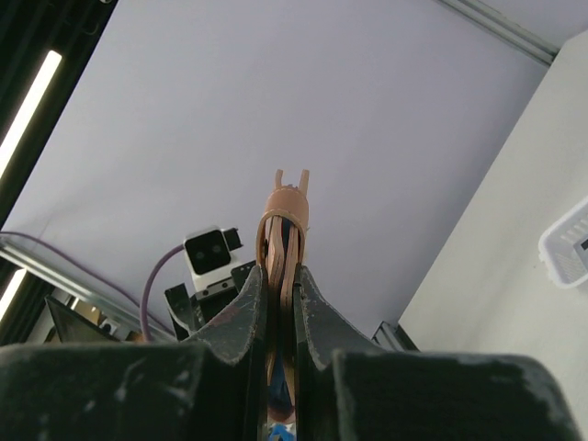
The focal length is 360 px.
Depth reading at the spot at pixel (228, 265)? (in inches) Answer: 15.2 inches.
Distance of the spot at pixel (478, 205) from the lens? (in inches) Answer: 29.5 inches.
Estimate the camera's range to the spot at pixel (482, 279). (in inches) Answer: 23.6 inches.
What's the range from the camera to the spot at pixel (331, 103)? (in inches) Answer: 33.1 inches.
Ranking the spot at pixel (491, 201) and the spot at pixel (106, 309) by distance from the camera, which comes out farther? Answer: The spot at pixel (106, 309).
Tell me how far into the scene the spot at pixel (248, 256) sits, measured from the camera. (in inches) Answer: 34.0 inches.
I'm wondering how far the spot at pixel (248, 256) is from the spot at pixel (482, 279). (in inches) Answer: 19.7 inches.
